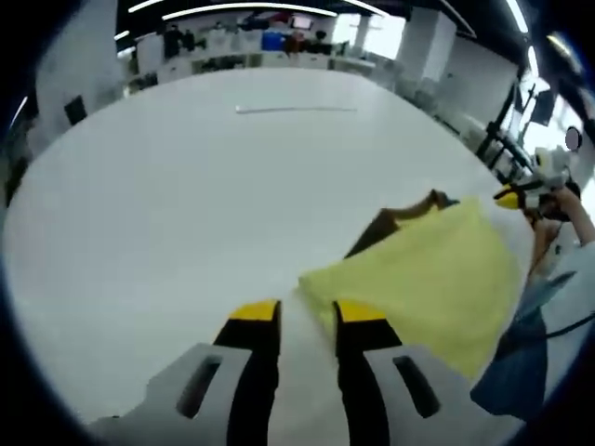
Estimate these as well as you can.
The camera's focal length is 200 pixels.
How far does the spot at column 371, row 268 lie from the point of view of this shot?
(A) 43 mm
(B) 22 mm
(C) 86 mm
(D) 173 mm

D

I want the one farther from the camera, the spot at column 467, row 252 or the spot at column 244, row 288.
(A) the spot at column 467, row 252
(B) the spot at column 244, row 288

A

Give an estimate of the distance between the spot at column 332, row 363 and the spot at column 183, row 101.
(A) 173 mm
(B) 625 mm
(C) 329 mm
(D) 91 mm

B

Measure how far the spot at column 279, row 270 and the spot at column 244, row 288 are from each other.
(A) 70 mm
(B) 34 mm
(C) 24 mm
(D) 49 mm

B

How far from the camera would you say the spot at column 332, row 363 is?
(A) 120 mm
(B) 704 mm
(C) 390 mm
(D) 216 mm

A

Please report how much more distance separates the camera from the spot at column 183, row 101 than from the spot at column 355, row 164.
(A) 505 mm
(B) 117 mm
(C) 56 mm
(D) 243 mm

B

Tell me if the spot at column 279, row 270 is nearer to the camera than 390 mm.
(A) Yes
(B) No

A

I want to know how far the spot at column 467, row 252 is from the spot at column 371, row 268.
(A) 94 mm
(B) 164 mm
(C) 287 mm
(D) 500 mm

B

